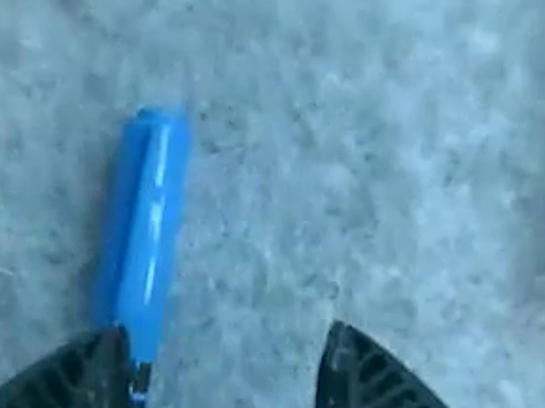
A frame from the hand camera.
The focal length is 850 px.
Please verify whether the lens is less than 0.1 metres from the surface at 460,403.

No.

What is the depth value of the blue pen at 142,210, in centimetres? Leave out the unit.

13.3

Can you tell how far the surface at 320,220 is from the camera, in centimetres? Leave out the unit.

14.7

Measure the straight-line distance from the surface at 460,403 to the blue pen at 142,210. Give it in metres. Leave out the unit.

0.061

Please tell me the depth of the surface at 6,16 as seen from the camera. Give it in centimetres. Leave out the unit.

14.8

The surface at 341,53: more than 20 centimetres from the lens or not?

No.

